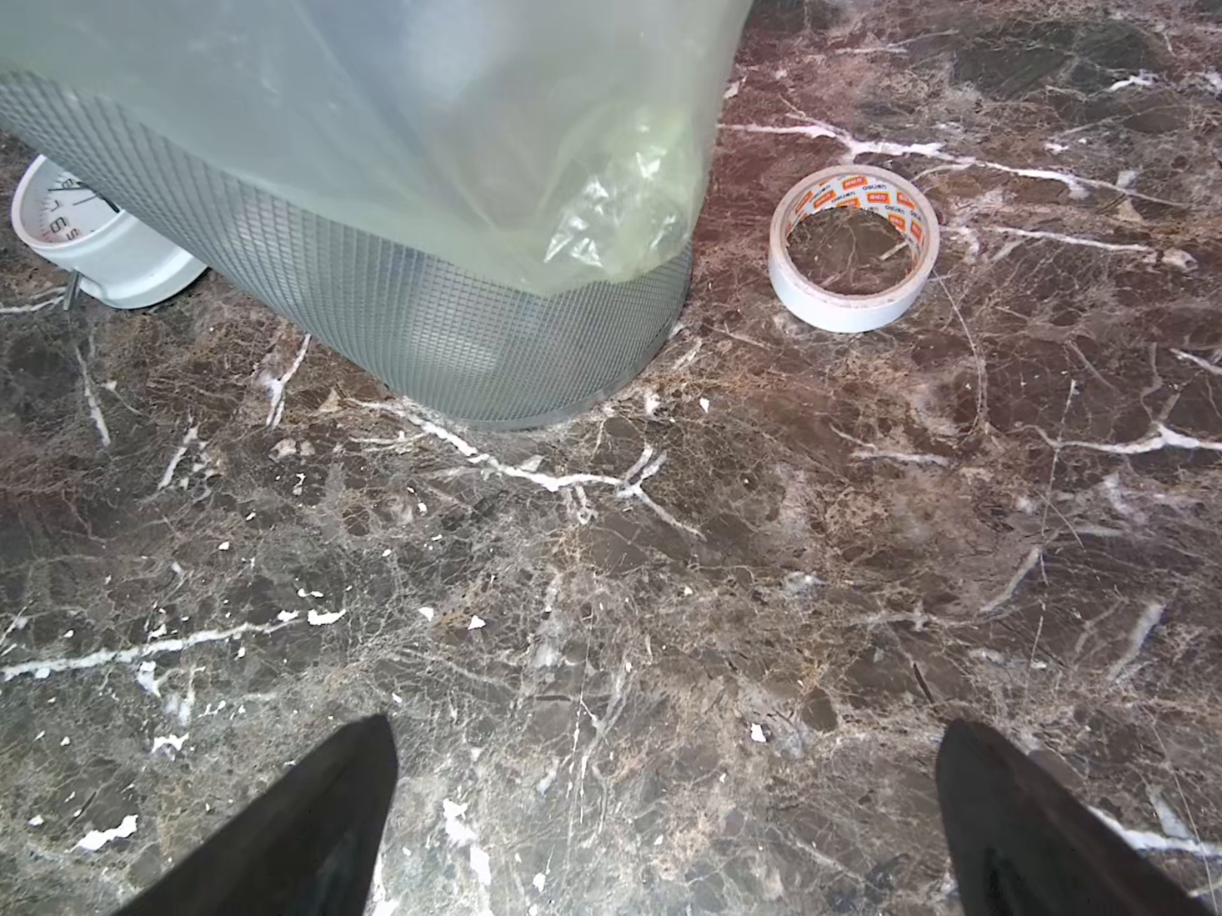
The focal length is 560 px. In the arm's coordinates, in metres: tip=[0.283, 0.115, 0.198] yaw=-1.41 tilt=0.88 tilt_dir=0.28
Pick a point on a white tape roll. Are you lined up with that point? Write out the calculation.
White tape roll: at (870, 188)
Spot straight below the gripper: (710, 710)
Offset right in the picture ~ 0.107 m
Offset up in the picture ~ 0.262 m
Picture right, in the arm's axes = (cos(yaw), sin(yaw)) = (cos(-1.41), sin(-1.41)) = (0.160, -0.987)
Picture up, in the arm's axes = (-sin(yaw), cos(yaw)) = (0.987, 0.160)
Move = offset right * picture right + offset up * picture up = 0.107 * (0.160, -0.987) + 0.262 * (0.987, 0.160) = (0.276, -0.064) m
New position = tip + move = (0.283, 0.115) + (0.276, -0.064) = (0.559, 0.051) m
Distance to move = sqrt(0.276**2 + (-0.064)**2) = 0.283 m
Lined up (within 0.02 m)? 0.283 >= 0.02, so no
